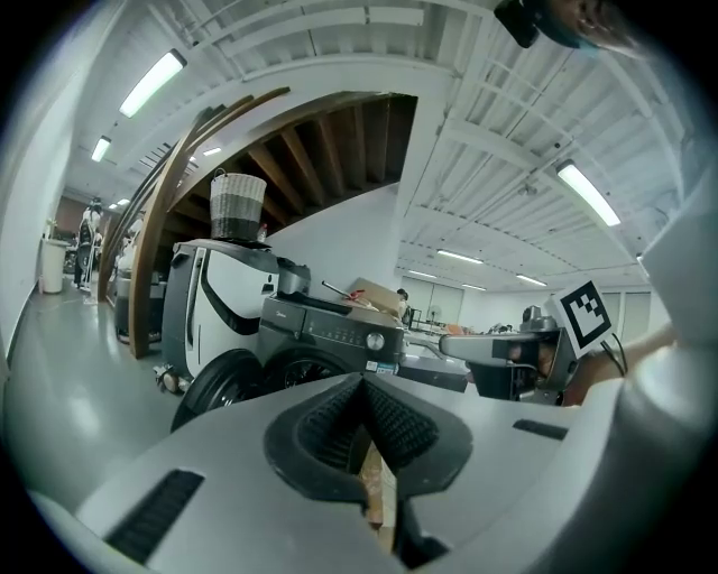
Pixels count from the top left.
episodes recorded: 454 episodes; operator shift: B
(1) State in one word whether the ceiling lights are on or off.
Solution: on
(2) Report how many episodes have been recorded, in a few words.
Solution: 454 episodes
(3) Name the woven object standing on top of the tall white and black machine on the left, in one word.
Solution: basket
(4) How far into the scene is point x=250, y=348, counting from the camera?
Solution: around 88 cm
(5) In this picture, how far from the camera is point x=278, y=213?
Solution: around 179 cm
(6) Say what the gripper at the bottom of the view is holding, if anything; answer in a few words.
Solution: nothing
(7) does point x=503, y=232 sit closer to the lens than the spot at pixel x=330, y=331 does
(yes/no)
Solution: no
